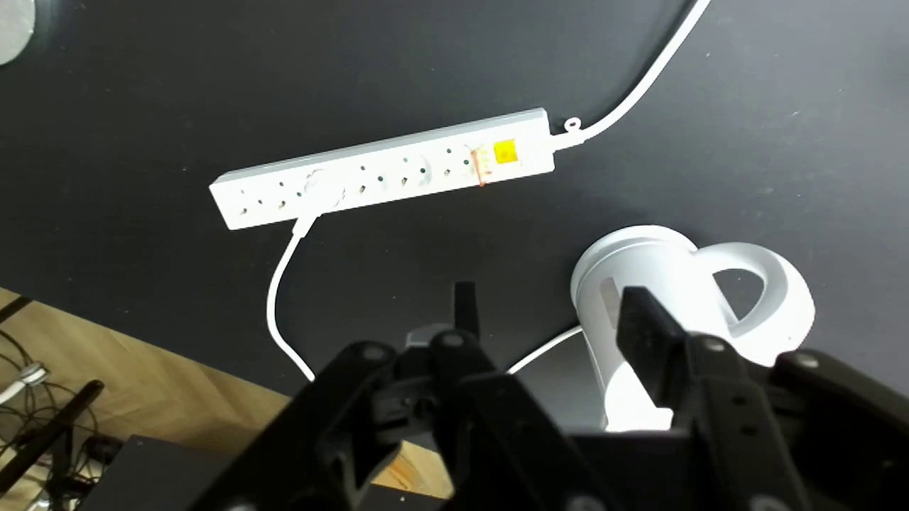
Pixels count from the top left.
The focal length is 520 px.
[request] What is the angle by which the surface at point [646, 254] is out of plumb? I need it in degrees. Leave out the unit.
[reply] 1
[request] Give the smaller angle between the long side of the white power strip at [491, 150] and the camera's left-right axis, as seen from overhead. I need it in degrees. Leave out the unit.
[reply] 13
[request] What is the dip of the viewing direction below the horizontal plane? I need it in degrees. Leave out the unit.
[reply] 61
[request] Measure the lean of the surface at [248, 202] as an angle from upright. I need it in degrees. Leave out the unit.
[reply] 80
